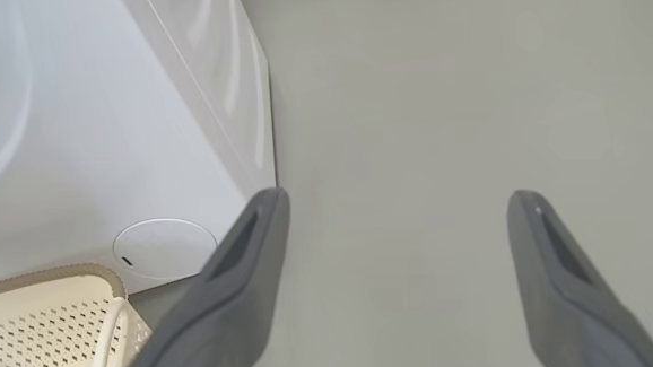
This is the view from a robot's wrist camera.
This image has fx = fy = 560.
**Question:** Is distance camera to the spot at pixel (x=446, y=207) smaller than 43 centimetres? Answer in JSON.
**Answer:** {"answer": false}

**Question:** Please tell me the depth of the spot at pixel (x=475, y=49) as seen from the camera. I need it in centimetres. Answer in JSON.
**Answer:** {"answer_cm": 87.0}

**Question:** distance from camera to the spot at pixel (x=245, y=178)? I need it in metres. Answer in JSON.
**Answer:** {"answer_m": 0.637}

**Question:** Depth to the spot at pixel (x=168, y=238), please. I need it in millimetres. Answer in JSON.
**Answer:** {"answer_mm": 642}

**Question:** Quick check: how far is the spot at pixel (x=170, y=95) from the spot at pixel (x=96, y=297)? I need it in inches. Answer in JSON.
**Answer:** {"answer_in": 9.7}

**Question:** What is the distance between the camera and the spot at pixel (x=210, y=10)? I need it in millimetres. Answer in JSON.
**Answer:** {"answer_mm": 693}

